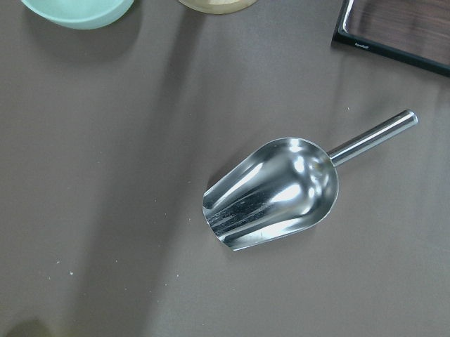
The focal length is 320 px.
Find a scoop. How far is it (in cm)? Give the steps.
Location: (283, 189)
Edges: (289, 137), (334, 202)
Apparent size = √((334 − 289)² + (202 − 137)²) = 79 px
Physical size ≈ 8.2 cm
Distance from the camera = focal length × physical size / apparent size = 320 × 8.2 / 79 = 33.2 cm
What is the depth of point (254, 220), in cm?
35.5
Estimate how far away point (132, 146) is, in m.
0.37
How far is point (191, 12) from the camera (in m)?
0.38
